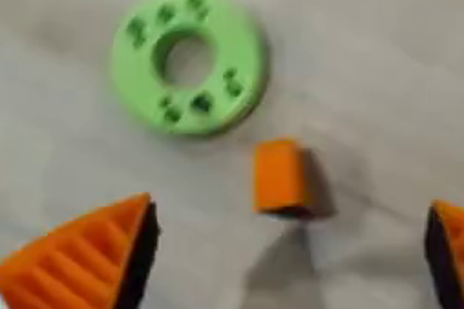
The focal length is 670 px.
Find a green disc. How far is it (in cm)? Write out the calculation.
Pixel: (176, 15)
Edges: (112, 61), (263, 61)
Size in pixels = 263 - 112 = 151 px
True size ≈ 8.8 cm
Depth = focal length × true size / size in pixels = 670 × 8.8 / 151 = 39.0 cm
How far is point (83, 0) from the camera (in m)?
0.412
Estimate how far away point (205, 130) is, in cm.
37.9
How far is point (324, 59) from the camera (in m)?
0.388
